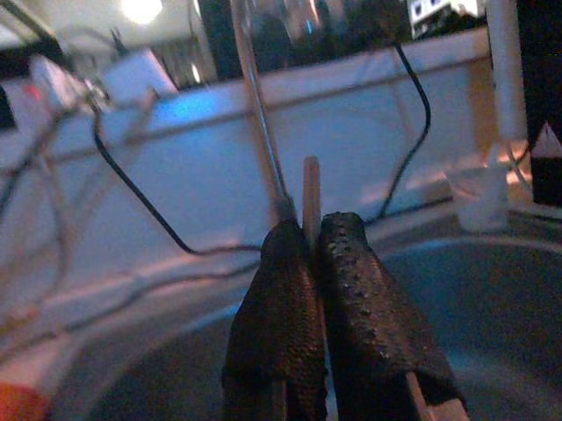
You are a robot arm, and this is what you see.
How much distance separates the camera from the spot at (136, 152)?
Answer: 40.4 cm
From the camera, how far is the spot at (441, 204)?
Answer: 50.4 cm
how far between the spot at (441, 204) and the spot at (79, 267)
Answer: 48.0 cm
Which one is deeper in the image, the spot at (39, 384) or the spot at (79, 267)?
Answer: The spot at (79, 267)
What's the distance from my viewpoint to the spot at (181, 131)?
Answer: 41.5 cm
what is distance of the spot at (62, 276) to the camera
Answer: 41.6 cm
